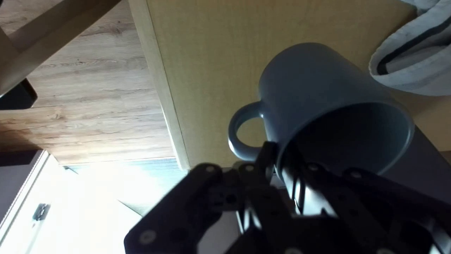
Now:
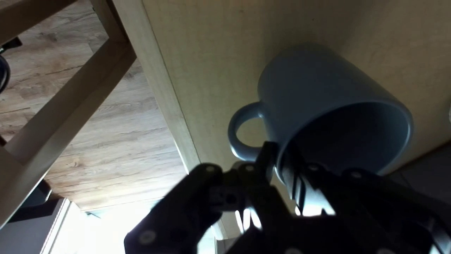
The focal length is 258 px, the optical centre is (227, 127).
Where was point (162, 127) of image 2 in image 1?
[146, 88]
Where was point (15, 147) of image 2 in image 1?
[12, 40]
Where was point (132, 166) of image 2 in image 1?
[113, 124]
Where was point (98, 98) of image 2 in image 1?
[84, 21]
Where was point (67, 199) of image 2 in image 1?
[45, 151]
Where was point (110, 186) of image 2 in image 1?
[90, 142]
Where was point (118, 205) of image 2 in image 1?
[97, 162]
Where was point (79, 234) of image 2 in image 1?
[55, 186]
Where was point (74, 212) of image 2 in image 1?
[51, 165]
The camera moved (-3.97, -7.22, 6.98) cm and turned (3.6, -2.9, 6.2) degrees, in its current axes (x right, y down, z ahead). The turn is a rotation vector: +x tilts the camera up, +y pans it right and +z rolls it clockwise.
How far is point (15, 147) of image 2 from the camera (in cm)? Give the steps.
In image 1: (12, 40)
Lens distortion: small
Corrected for the turn = (12, 40) rotated by (-3.6, 2.9, -6.2) degrees = (30, 82)
Disparity in y = 82 − 147 = -65 px
Pixels from centre = 82 − 127 = -45 px
Depth = (focal length × move down − pixels from centre × move ahead) / disparity = (258 × (-7.22) − (-45) × 6.98) / (-65) = (-1862.76 − (-314.1)) / (-65) = -1548.66 / (-65) = 23.8 cm
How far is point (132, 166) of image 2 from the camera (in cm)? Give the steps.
In image 1: (113, 124)
Lens distortion: small
Corrected for the turn = (113, 124) rotated by (-3.6, 2.9, -6.2) degrees = (129, 152)
Disparity in y = 152 − 166 = -14 px
Pixels from centre = 152 − 127 = 25 px
Depth = (focal length × move down − pixels from centre × move ahead) / disparity = (258 × (-7.22) − 25 × 6.98) / (-14) = (-1862.76 − 174.5) / (-14) = -2037.26 / (-14) = 145.5 cm
